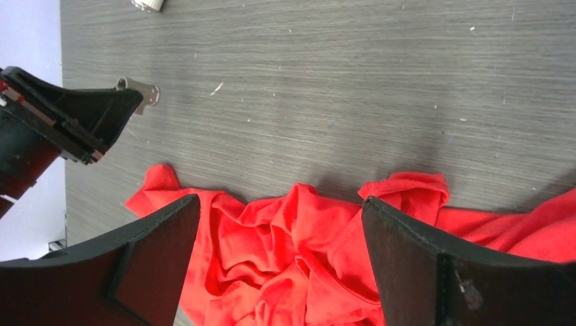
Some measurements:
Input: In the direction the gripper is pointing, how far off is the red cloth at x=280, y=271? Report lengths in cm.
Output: 2.1
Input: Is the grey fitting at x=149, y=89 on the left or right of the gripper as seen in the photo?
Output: left
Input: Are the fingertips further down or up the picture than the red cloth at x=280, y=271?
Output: up
